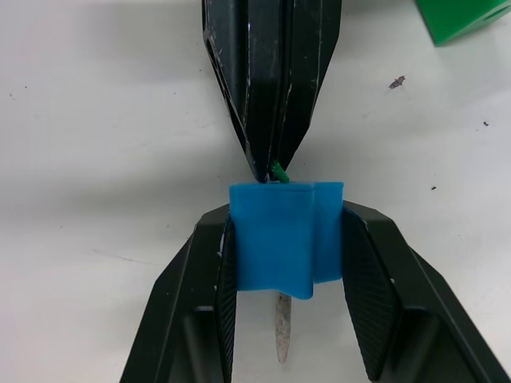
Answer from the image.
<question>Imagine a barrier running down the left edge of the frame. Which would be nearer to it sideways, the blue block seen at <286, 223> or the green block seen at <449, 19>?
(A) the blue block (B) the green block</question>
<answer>(A)</answer>
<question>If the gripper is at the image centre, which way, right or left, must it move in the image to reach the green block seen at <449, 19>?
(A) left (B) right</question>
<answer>(B)</answer>
